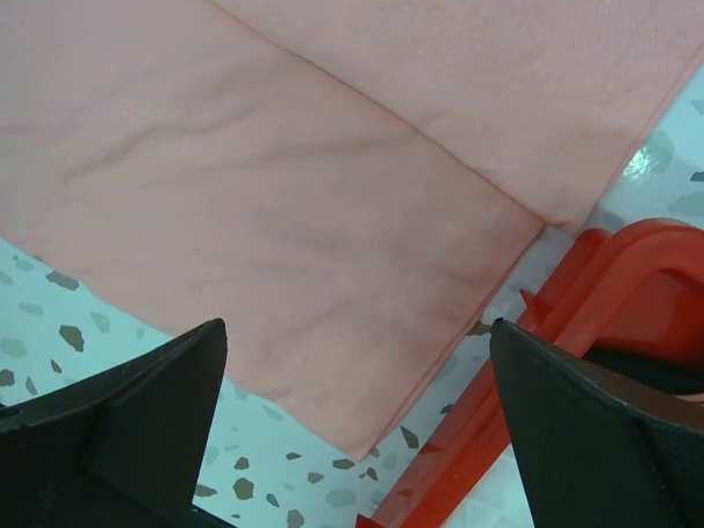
Give me the depth of the spot at pixel (338,475). Use a full sentence.
Along the camera's viewing axis, the spot at pixel (338,475) is 28.6 cm out.
I'd like to know the distance between the spot at pixel (601,505) and the spot at pixel (38,269). Use a full sentence.
In the real scene, the spot at pixel (601,505) and the spot at pixel (38,269) are separated by 30.5 cm, point to point.
I'm trying to figure out if the spot at pixel (393,100) or the spot at pixel (38,269) is closer to the camera. Which? Use a full sentence.
Of the spot at pixel (38,269) and the spot at pixel (393,100), the one nearer the lens is the spot at pixel (393,100).
Tell me the distance between the camera and the spot at pixel (528,516). Use a full sentence.
Measured from the camera, the spot at pixel (528,516) is 19.9 cm away.
Of the spot at pixel (523,205) and the spot at pixel (601,505), which lies nearer to the camera? Use a full sentence.
Comparing the spot at pixel (523,205) and the spot at pixel (601,505), the smaller distance from the camera belongs to the spot at pixel (601,505).
